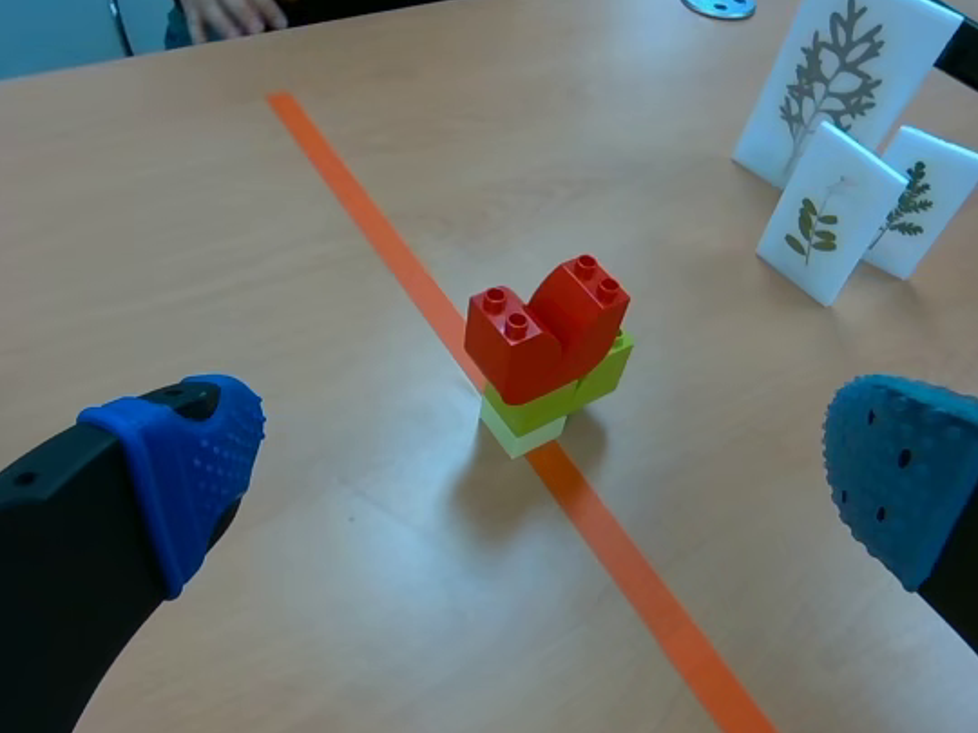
Confirm or deny: the card at (841, 192) is wider than 1 inch.
A) Yes B) No
A
I'd like the real length of the card at (841, 192), please.
A) 2.0 inches B) 3.7 inches
B
The light green brick at (515, 446) from the card at (841, 192), distance?
A) 18.4 inches B) 9.8 inches
B
Work out how far the light green brick at (515, 446) is from the camera's viewpoint.
A) 8.6 inches B) 37.4 inches C) 22.9 inches D) 14.0 inches
D
